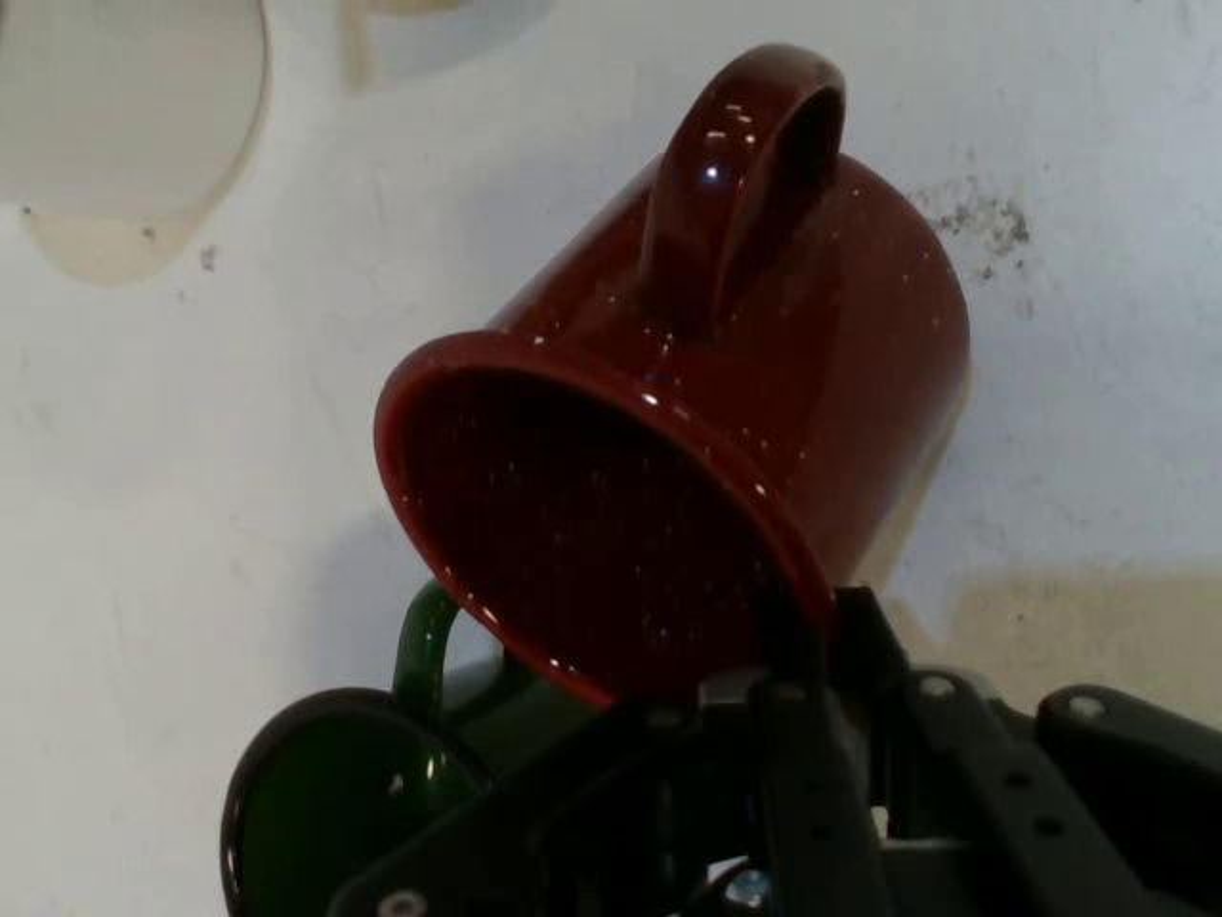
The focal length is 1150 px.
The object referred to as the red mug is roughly 10.9 cm long.
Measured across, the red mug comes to 6.8 cm.
